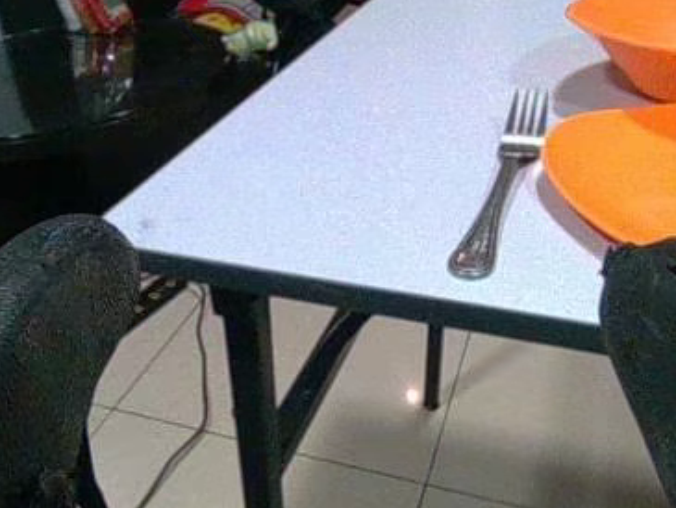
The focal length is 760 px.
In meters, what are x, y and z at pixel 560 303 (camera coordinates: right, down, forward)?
(0.095, 0.021, 0.332)

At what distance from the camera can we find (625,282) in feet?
0.316

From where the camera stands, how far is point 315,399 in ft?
2.030

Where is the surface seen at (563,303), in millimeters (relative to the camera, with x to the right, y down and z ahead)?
(97, 21, 332)

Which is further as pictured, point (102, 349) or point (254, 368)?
point (254, 368)

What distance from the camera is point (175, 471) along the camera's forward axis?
1103mm

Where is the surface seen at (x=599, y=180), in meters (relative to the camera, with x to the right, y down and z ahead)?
(0.137, -0.039, 0.401)

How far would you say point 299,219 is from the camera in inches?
16.44

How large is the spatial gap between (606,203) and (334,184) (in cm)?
15.1

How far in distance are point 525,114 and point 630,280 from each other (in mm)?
425

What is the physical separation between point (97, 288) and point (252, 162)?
0.402 metres

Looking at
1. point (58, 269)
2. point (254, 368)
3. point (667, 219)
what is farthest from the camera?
point (254, 368)

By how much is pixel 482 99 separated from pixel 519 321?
248mm

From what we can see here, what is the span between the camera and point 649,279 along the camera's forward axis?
0.295ft

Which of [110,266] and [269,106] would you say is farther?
[269,106]

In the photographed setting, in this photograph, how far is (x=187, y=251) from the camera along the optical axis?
15.80 inches

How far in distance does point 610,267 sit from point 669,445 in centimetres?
2.6

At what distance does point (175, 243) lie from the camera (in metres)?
0.408

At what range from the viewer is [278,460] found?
566 millimetres

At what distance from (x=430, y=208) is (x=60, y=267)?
0.345 m

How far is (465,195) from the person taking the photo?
421 mm

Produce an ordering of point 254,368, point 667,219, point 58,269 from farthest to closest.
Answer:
point 254,368, point 667,219, point 58,269

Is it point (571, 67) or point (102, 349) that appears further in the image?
point (571, 67)
